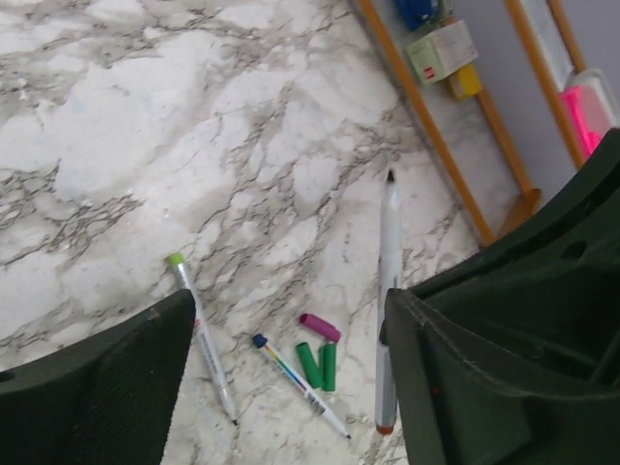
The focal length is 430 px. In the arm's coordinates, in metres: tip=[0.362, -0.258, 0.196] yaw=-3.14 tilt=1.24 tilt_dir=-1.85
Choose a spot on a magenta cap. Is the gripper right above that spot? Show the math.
Magenta cap: at (313, 323)
Going straight down, the gripper lands at: (124, 327)
Offset right in the image ~ 0.155 m
Offset up in the image ~ 0.011 m
Image right, in the arm's axes = (cos(yaw), sin(yaw)) = (cos(-3.14), sin(-3.14)) = (-1.000, -0.002)
Image up, in the arm's axes = (-sin(yaw), cos(yaw)) = (0.002, -1.000)
Move = offset right * image right + offset up * image up = 0.155 * (-1.000, -0.002) + 0.011 * (0.002, -1.000) = (-0.155, -0.011) m
New position = tip + move = (0.362, -0.258) + (-0.155, -0.011) = (0.207, -0.269) m
Length of the move = sqrt((-0.155)**2 + (-0.011)**2) = 0.155 m
Lined up (within 0.02 m)? 0.155 >= 0.02, so no
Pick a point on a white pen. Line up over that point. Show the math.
White pen: at (175, 259)
Going straight down, the gripper lands at: (124, 327)
Offset right in the image ~ 0.029 m
Offset up in the image ~ 0.050 m
Image right, in the arm's axes = (cos(yaw), sin(yaw)) = (cos(-3.14), sin(-3.14)) = (-1.000, -0.002)
Image up, in the arm's axes = (-sin(yaw), cos(yaw)) = (0.002, -1.000)
Move = offset right * image right + offset up * image up = 0.029 * (-1.000, -0.002) + 0.050 * (0.002, -1.000) = (-0.029, -0.050) m
New position = tip + move = (0.362, -0.258) + (-0.029, -0.050) = (0.333, -0.308) m
Length of the move = sqrt((-0.029)**2 + (-0.050)**2) = 0.058 m
Lined up to begin with (within 0.02 m)? 0.058 >= 0.02, so no
